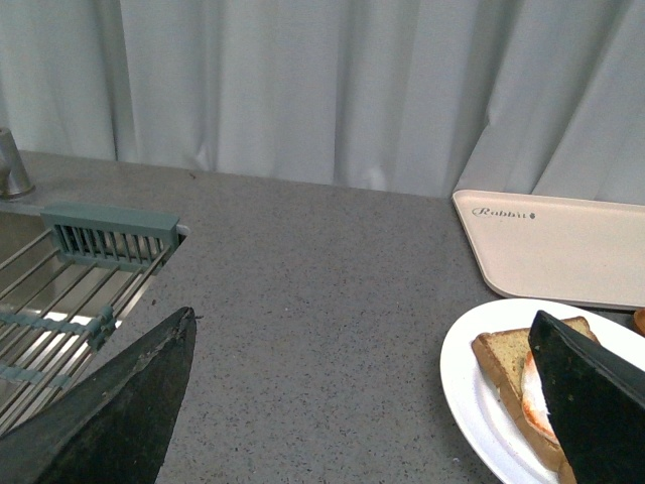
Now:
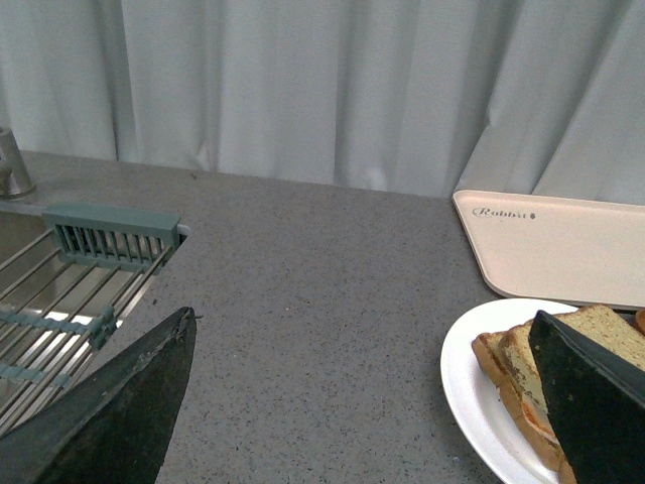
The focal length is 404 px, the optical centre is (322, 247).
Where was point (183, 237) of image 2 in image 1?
[183, 237]
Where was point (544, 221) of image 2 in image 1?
[544, 221]
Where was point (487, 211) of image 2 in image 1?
[486, 211]
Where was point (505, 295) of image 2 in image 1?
[505, 296]
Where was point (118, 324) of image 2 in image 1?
[117, 324]
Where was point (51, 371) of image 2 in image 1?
[50, 372]
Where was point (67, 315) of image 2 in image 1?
[66, 315]
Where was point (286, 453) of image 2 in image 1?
[285, 454]
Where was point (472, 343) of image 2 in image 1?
[471, 343]
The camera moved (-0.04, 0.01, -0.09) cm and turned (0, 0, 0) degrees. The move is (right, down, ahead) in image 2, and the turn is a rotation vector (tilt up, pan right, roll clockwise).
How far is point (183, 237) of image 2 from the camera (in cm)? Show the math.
Same point in image 1: (183, 237)
Lens distortion: small
With the camera's turn undone = (183, 237) rotated by (0, 0, 0) degrees = (183, 237)
Shift in x = 183 - 183 = 0 px, too small to triangulate
Depth by eye ≈ 56.5 cm
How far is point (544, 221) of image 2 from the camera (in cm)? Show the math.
Same point in image 1: (544, 221)
Lens distortion: small
With the camera's turn undone = (544, 221) rotated by (0, 0, 0) degrees = (544, 221)
Shift in x = 544 - 544 = 0 px, too small to triangulate
Depth by eye ≈ 63.6 cm
